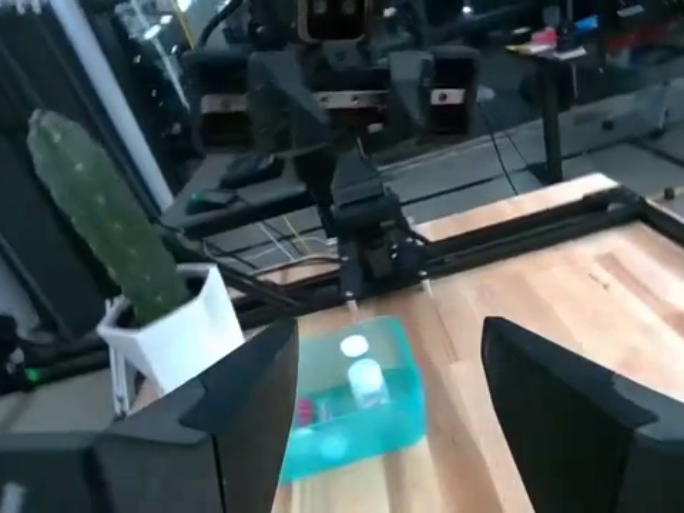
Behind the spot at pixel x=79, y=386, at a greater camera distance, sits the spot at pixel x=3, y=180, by 183 centimeters.
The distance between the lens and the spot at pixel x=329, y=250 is 80 centimeters.
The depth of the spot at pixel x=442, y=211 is 266 centimeters.
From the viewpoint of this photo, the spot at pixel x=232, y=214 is 98 centimeters away.
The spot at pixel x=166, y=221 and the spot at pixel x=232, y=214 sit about 16 centimeters from each other.
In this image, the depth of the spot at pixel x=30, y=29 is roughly 264 centimeters.
